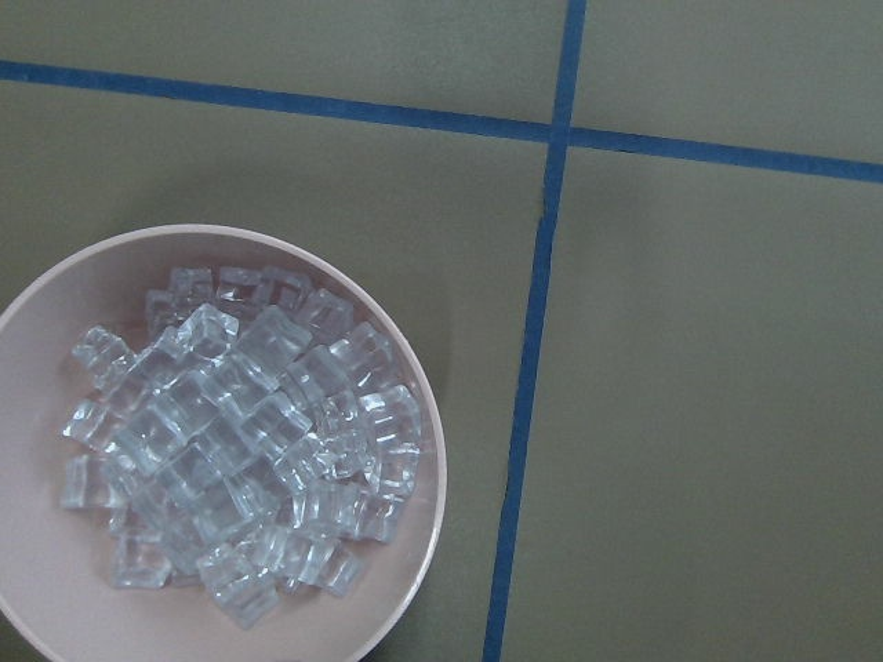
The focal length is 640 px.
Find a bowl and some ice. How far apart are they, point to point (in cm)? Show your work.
Bowl: at (60, 599), depth ≈ 28.7 cm
Ice: at (87, 490), depth ≈ 31.1 cm
Offset across the image ≈ 4.3 cm
Depth offset = 31.1 - 28.7 = 2.4 cm
Distance = sqrt(offset across the image^2 + depth offset^2) = sqrt(4.3^2 + 2.4^2) = 4.9 cm
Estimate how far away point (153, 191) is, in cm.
34.7
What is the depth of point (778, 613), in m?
0.363
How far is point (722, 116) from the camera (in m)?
0.345
